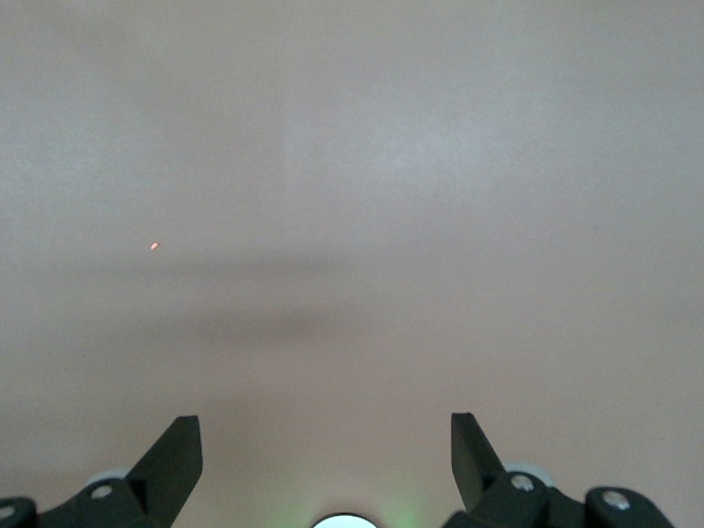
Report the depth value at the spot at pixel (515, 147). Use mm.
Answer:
627 mm or so.
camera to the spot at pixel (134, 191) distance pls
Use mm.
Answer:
Somewhere near 646 mm.
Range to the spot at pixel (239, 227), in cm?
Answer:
65.3 cm, roughly.
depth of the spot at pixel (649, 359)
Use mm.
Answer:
The spot at pixel (649, 359) sits about 683 mm away.
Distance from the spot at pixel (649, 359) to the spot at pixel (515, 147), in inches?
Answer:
Around 16.1 in.
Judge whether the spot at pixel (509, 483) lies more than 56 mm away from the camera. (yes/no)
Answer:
Yes.
